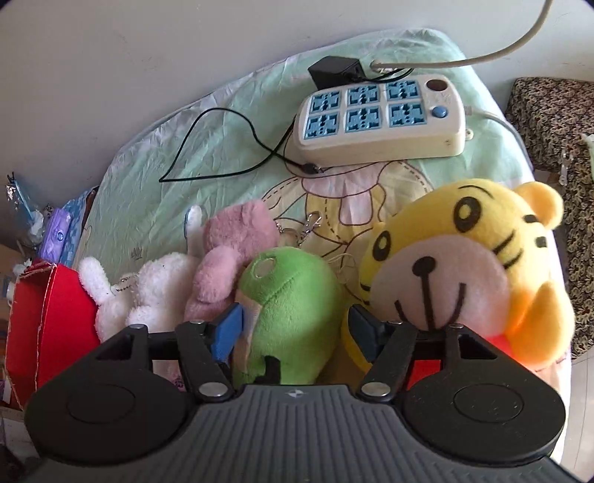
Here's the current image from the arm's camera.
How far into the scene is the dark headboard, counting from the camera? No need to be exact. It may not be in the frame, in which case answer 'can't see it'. can't see it
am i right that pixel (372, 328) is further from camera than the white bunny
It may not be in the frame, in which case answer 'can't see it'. No
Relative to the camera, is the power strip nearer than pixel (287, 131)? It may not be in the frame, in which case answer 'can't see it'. Yes
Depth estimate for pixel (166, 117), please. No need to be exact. Roughly 0.48 meters from the viewpoint.
